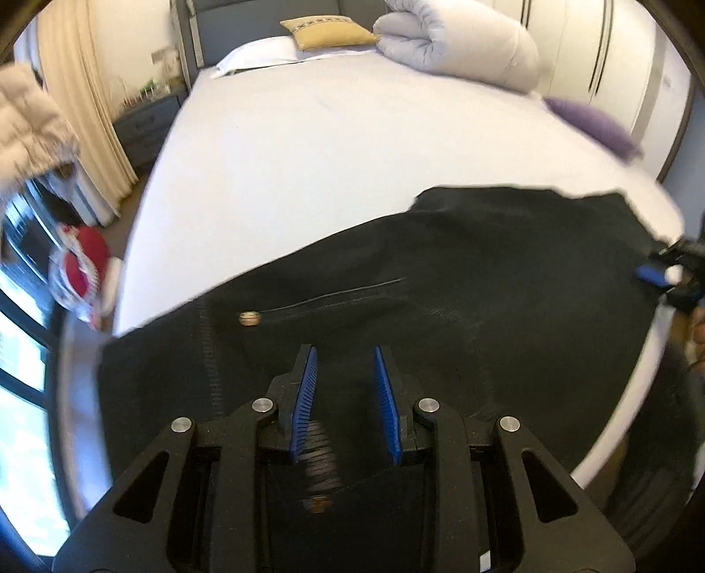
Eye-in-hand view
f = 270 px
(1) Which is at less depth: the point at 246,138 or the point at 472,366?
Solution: The point at 472,366.
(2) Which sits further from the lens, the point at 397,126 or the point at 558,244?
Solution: The point at 397,126.
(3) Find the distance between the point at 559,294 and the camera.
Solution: 168 mm.
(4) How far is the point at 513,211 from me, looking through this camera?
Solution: 210 mm.
